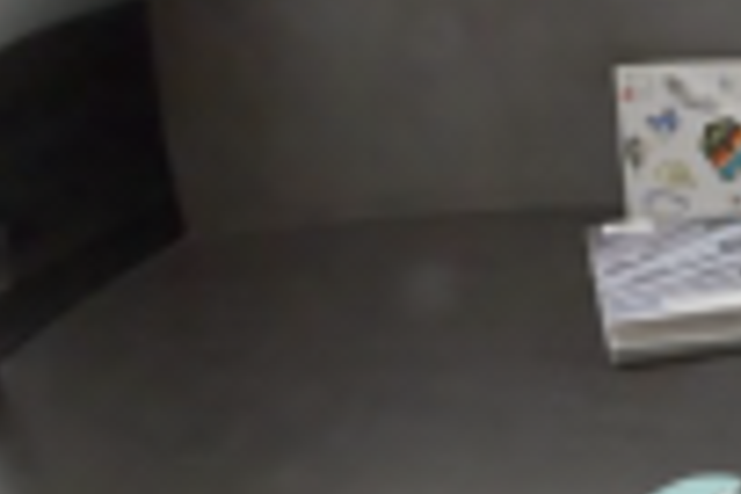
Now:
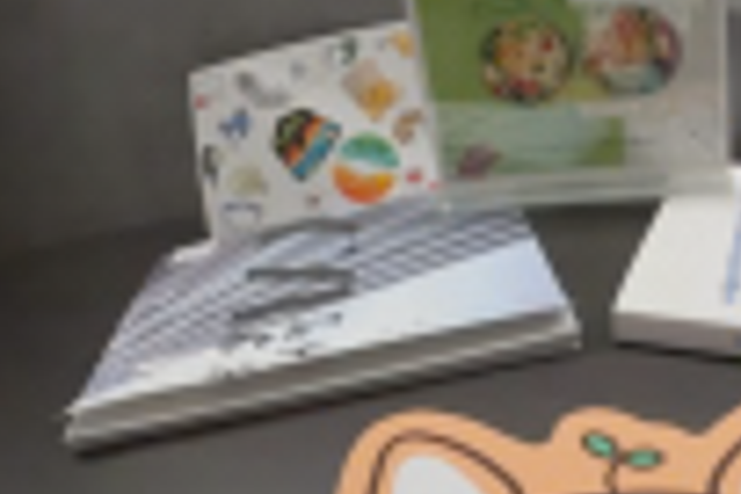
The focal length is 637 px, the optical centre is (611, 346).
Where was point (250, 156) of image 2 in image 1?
[678, 151]
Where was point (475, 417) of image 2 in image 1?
out of view
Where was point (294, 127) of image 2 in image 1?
[722, 133]
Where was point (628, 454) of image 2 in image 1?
out of view
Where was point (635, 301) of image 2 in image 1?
out of view
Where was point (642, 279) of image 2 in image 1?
out of view
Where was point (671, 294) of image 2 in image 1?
out of view
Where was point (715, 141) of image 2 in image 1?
out of view
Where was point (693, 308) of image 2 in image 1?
out of view
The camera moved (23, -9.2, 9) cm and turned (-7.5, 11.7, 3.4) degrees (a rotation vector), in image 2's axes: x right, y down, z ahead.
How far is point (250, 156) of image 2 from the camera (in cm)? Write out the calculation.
In image 1: (678, 151)
Lens distortion: too large to triangulate
Depth ~ 44.1 cm
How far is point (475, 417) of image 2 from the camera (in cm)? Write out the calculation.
In image 1: out of view, so can't triangulate
Depth ~ 28.2 cm
